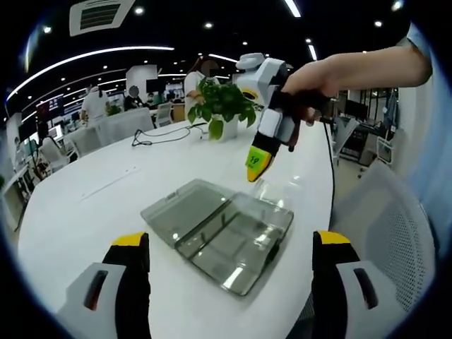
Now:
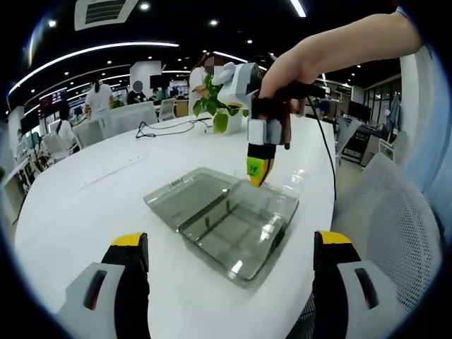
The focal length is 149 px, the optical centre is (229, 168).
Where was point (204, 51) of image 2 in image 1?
[199, 54]
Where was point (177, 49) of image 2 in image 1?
[173, 53]
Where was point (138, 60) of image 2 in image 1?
[134, 64]
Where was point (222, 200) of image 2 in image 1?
[218, 213]
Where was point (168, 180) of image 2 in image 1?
[164, 193]
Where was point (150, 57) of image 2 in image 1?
[145, 61]
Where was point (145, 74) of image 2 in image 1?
[141, 78]
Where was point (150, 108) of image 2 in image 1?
[146, 114]
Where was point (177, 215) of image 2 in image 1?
[173, 230]
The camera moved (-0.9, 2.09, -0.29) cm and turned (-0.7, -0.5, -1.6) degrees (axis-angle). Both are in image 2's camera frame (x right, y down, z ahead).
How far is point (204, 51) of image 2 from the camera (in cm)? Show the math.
Same point in image 1: (199, 54)
Lens distortion: too large to triangulate
Depth by eye ≈ 389.8 cm
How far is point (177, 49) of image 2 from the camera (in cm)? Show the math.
Same point in image 1: (173, 53)
Lens distortion: too large to triangulate
Depth by eye ≈ 353.7 cm
